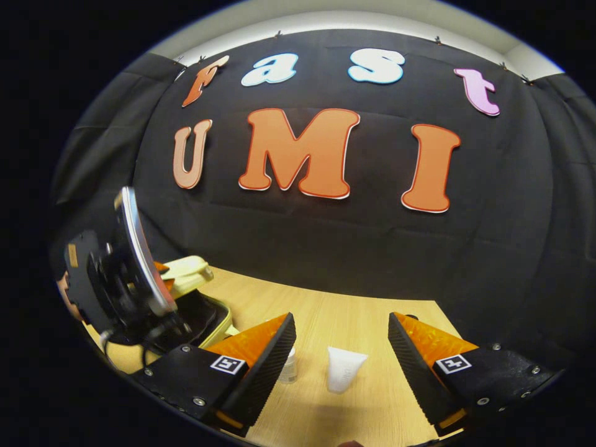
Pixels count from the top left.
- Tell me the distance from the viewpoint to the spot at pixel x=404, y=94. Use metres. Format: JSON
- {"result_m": 0.429}
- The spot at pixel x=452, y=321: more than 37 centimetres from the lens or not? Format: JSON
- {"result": true}
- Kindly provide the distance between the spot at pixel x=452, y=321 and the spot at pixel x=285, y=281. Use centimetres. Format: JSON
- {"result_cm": 71.5}
